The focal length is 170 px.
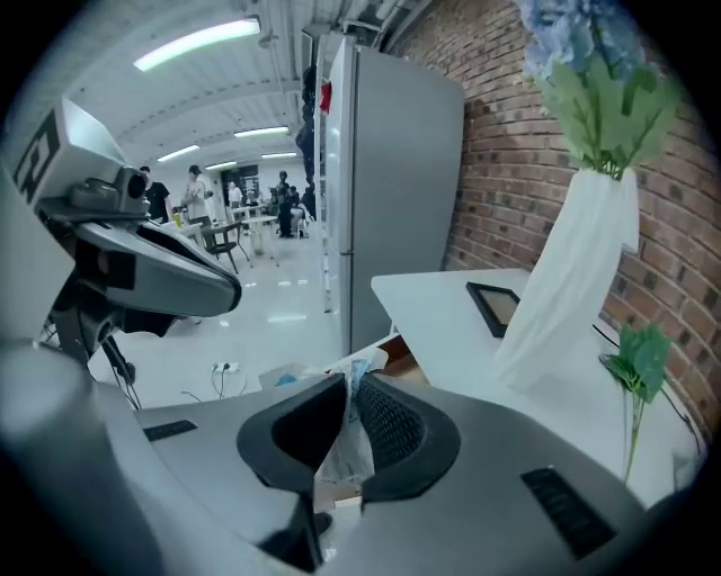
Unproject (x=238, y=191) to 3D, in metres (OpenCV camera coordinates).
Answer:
(-2.678, -2.143, 2.984)

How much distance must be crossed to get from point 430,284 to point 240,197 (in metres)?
4.395

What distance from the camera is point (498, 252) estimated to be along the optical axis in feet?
1.949

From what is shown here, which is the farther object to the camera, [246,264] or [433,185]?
[246,264]

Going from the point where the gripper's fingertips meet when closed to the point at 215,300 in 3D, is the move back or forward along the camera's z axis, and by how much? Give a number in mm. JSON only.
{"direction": "back", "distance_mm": 22}

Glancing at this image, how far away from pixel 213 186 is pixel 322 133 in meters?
4.001

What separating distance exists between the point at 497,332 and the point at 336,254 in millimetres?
658

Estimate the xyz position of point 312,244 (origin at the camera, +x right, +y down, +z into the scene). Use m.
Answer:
(-0.812, -0.760, 2.818)

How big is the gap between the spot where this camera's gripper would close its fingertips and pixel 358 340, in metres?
0.890

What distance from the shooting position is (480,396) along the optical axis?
14.3 centimetres

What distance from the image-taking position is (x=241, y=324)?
1.134 meters

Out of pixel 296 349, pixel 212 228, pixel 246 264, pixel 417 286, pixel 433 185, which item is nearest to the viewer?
pixel 417 286

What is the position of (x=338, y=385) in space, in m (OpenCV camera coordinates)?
(-0.014, 0.062, 0.100)

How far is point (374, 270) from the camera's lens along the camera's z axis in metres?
0.762

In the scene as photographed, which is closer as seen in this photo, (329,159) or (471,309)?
(471,309)

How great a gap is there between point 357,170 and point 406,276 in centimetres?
43.8

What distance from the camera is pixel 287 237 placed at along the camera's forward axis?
3117 mm

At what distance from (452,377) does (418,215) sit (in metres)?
0.688

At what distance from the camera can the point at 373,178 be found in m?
0.563

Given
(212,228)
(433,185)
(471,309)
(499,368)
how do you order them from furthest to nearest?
(212,228)
(433,185)
(471,309)
(499,368)

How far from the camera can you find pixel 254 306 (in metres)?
1.326

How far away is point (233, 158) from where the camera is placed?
8.582 feet

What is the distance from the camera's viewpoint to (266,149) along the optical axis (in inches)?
108.50

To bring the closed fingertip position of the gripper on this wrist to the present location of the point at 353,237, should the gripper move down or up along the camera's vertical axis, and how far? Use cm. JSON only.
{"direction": "up", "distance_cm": 25.5}

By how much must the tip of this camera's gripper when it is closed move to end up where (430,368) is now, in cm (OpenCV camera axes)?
(9.1, 4.2, 7.6)

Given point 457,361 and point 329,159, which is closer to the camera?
point 457,361

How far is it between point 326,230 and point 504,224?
3.012ft
